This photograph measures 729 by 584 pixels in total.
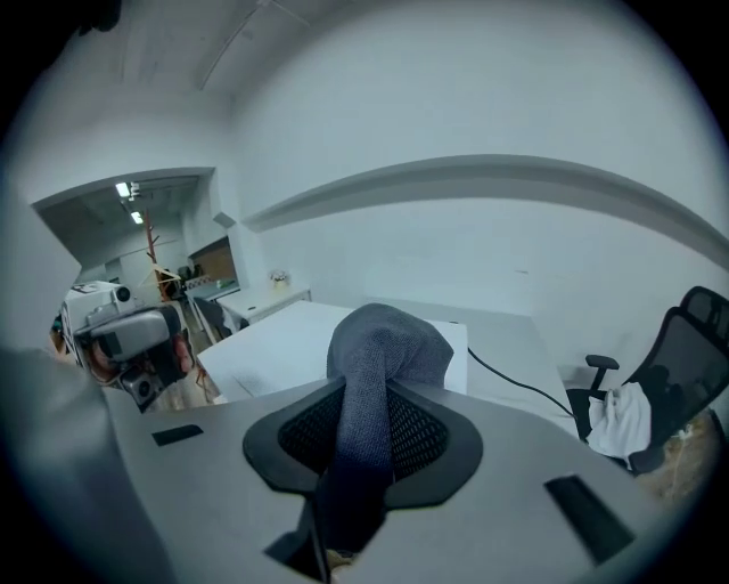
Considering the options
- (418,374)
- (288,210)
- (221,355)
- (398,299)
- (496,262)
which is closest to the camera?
(418,374)

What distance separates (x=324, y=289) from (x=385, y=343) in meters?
1.337

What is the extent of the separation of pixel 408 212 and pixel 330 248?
60.7 centimetres

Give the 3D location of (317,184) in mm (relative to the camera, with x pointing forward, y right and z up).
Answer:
(924, -291, 672)

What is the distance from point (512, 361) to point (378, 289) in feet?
2.693

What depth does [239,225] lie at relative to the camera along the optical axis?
5.084 ft

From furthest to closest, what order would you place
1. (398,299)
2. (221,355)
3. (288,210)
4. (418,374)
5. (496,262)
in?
1. (288,210)
2. (398,299)
3. (496,262)
4. (221,355)
5. (418,374)

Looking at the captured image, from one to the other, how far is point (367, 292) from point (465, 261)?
64.0 cm

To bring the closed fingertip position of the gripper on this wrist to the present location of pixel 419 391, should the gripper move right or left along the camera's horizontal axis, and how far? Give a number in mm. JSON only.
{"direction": "right", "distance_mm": 35}

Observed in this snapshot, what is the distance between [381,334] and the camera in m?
0.101

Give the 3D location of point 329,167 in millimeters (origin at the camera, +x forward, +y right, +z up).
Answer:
(849, -203, 734)

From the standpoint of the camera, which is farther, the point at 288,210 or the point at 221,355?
the point at 288,210

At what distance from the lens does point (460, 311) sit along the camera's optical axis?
0.839 metres

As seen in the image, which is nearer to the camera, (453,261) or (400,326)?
(400,326)

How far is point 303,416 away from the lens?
0.067m

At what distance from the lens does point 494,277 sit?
737mm

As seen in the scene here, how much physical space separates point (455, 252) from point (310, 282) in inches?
44.85

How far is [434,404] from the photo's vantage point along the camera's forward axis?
0.067m

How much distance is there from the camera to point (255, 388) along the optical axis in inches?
7.83

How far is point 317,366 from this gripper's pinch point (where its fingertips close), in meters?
0.156

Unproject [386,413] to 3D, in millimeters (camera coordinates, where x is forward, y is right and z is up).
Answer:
(81, 11, -63)

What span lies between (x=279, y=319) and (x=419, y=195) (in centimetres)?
86.3

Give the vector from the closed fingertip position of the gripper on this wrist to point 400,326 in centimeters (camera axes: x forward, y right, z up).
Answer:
(0.2, 3.0, 3.3)

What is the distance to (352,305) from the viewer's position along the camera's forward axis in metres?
1.286

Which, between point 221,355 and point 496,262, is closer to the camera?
point 221,355

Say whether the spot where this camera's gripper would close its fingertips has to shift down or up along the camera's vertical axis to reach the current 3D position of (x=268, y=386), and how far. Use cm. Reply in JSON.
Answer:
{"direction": "down", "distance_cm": 7.2}

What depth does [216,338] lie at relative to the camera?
185.5 cm
